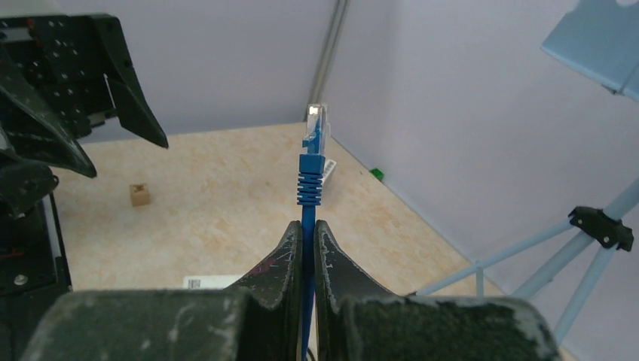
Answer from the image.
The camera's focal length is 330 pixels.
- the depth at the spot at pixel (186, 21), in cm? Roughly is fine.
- 71 centimetres.
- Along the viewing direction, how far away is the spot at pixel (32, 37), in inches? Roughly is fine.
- 10 inches.
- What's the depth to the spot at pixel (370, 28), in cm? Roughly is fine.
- 87 centimetres.
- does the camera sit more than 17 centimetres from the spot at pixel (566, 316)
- Yes.
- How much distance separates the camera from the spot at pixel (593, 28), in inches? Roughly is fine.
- 10 inches.
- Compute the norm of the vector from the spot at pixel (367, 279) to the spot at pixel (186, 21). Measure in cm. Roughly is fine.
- 80 centimetres.
